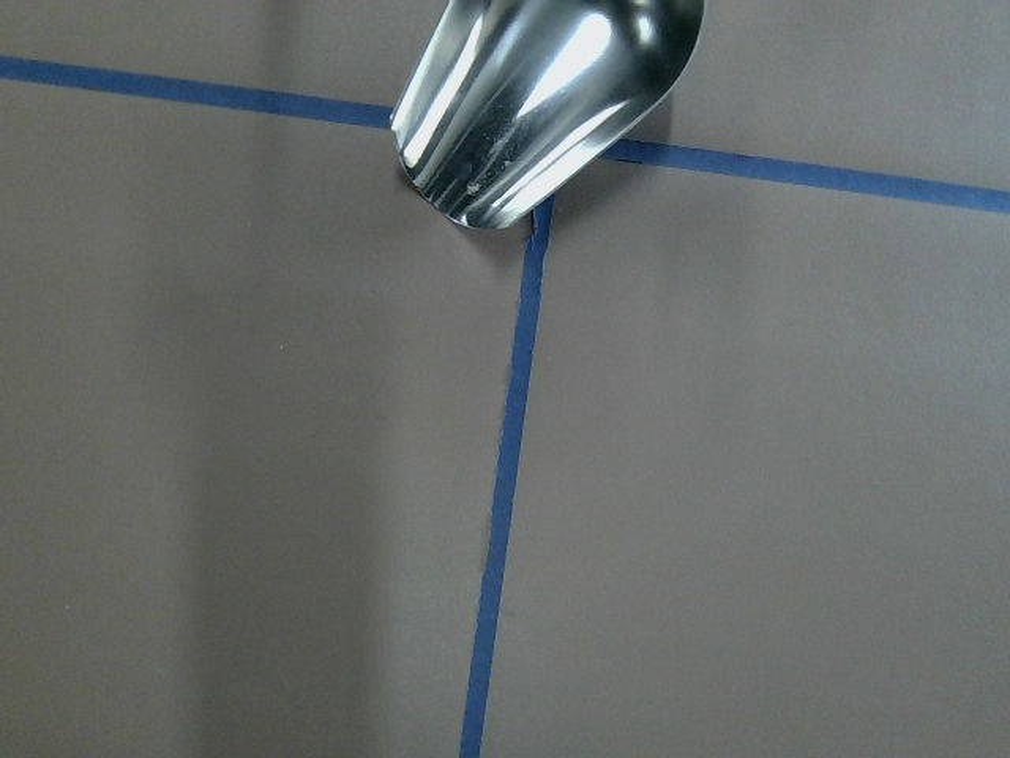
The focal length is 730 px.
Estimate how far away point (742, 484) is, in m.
0.349
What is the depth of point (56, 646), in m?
0.349
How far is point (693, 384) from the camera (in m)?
0.344
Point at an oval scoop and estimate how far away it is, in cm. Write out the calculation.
Location: (524, 87)
Opposite edges: (393, 114), (644, 114)
Size in the image = 644 - 393 = 251 px
Physical size ≈ 10.9 cm
Depth = focal length · physical size / size in the image = 730 · 10.9 / 251 = 31.7 cm
